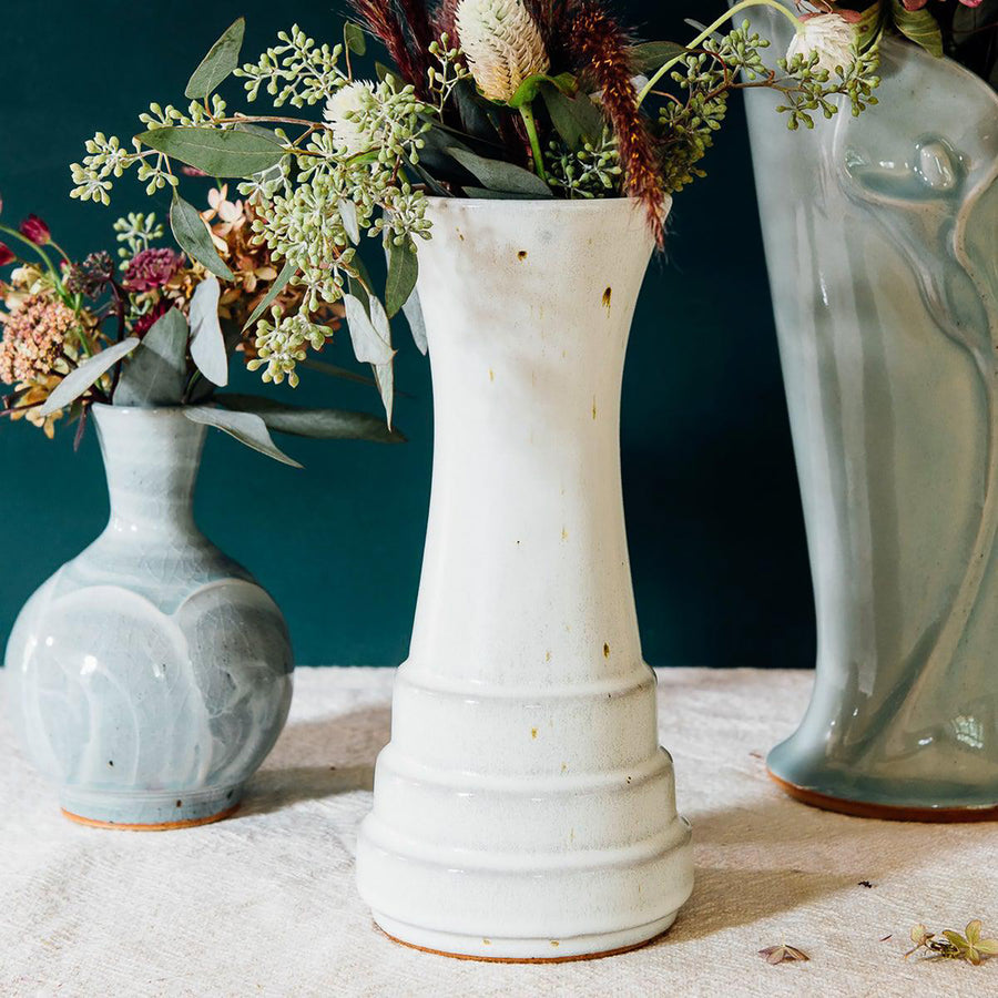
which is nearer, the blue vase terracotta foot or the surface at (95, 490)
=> blue vase terracotta foot
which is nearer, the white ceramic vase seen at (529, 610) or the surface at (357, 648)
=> white ceramic vase seen at (529, 610)
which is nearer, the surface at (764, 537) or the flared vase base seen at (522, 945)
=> flared vase base seen at (522, 945)
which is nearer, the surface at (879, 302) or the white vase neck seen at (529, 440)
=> white vase neck seen at (529, 440)
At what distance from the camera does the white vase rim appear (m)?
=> 0.665
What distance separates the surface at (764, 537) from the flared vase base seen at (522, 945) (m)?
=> 0.430
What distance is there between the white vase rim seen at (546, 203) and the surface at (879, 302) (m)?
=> 0.199
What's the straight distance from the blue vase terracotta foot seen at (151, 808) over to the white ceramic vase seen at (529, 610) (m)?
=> 0.206
